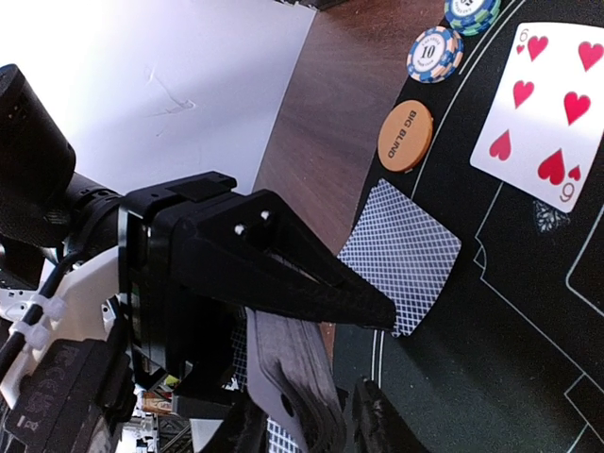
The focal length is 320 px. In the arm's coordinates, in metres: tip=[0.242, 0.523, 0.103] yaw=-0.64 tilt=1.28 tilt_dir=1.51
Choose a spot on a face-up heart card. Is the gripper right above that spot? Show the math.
Face-up heart card: pixel (540, 139)
Going straight down, the gripper lands at: (312, 395)
Offset right in the image: about 0.072 m
Offset up in the image: about 0.087 m
Image right, in the arm's axes = (cos(yaw), sin(yaw)) = (cos(-0.64), sin(-0.64)) = (0.802, -0.597)
Image up, in the arm's axes = (-sin(yaw), cos(yaw)) = (0.597, 0.802)
Move = offset right * image right + offset up * image up = 0.072 * (0.802, -0.597) + 0.087 * (0.597, 0.802) = (0.110, 0.027) m
Goal = tip + move = (0.242, 0.523) + (0.110, 0.027) = (0.352, 0.550) m
Length of the move = sqrt(0.110^2 + 0.027^2) = 0.113 m
Lined up (within 0.02 m)? 0.113 >= 0.02, so no
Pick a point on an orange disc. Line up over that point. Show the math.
Orange disc: pixel (406, 134)
Going straight down, the gripper lands at: (312, 395)
Offset right in the image: about 0.001 m
Offset up in the image: about 0.144 m
Image right, in the arm's axes = (cos(yaw), sin(yaw)) = (cos(-0.64), sin(-0.64)) = (0.802, -0.597)
Image up, in the arm's axes = (-sin(yaw), cos(yaw)) = (0.597, 0.802)
Move = offset right * image right + offset up * image up = 0.001 * (0.802, -0.597) + 0.144 * (0.597, 0.802) = (0.087, 0.115) m
Goal = tip + move = (0.242, 0.523) + (0.087, 0.115) = (0.329, 0.638) m
Length of the move = sqrt(0.087^2 + 0.115^2) = 0.144 m
Already lined up (within 0.02 m)? 0.144 >= 0.02, so no
